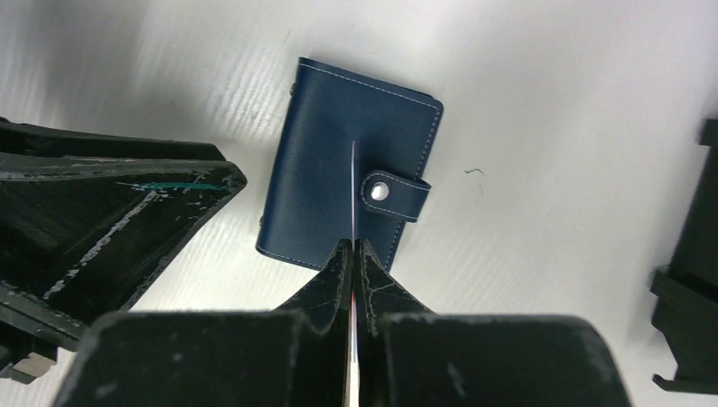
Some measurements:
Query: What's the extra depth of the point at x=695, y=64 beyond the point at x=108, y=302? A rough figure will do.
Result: approximately 2 in
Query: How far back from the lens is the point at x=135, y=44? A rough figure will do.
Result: approximately 7 in
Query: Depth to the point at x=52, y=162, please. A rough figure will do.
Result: approximately 4 in
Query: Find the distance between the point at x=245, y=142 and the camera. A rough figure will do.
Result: approximately 8 in
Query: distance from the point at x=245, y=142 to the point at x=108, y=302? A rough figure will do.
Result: approximately 4 in
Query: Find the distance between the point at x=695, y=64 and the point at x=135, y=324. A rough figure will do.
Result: approximately 10 in
